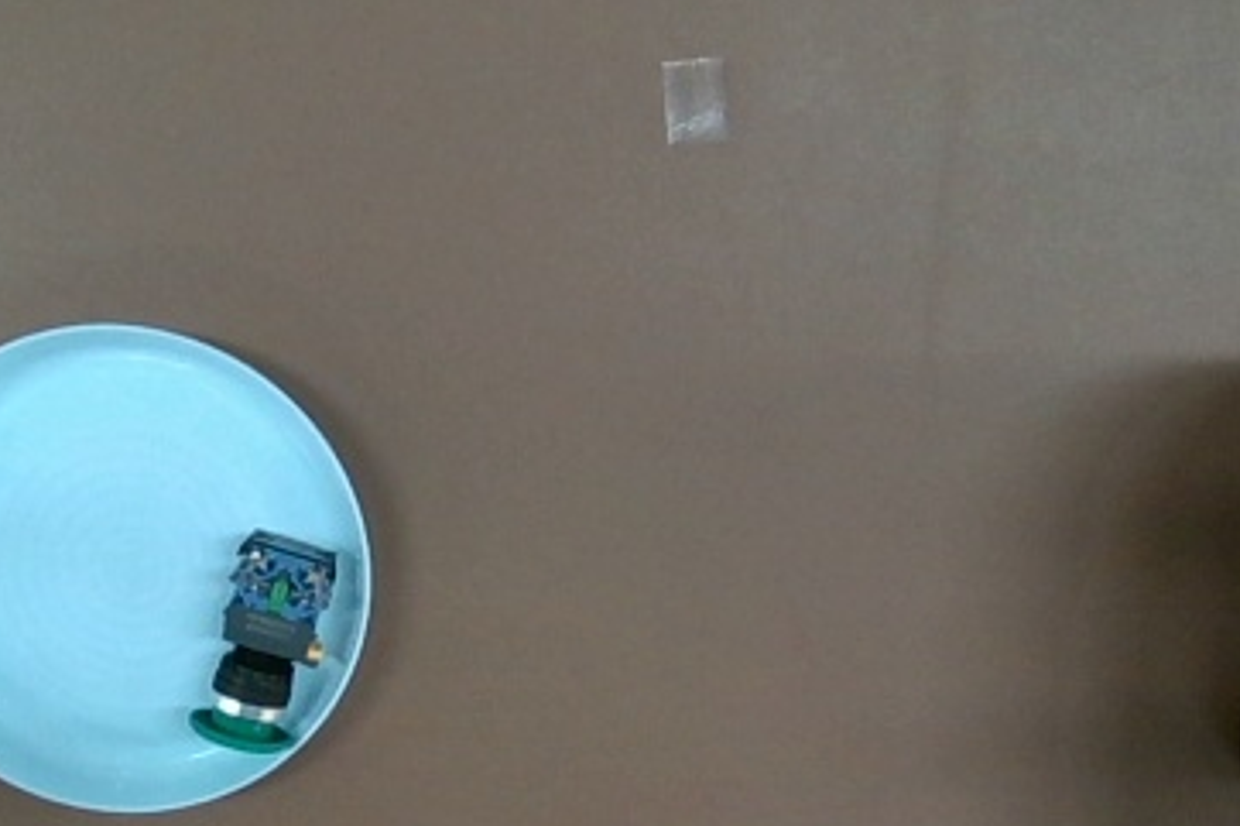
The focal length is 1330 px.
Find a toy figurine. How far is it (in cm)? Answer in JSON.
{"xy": [279, 584], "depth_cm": 48.6}
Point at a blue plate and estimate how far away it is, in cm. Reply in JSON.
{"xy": [66, 498], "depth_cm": 50.1}
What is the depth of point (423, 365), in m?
0.499
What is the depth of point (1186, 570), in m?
0.532
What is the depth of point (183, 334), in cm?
49.2
